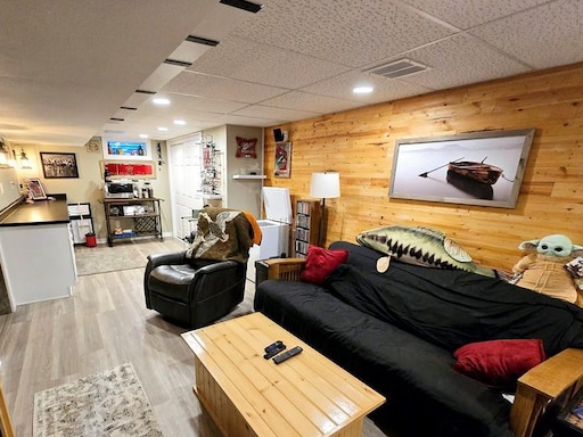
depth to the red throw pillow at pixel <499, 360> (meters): 1.74
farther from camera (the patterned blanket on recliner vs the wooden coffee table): patterned blanket on recliner
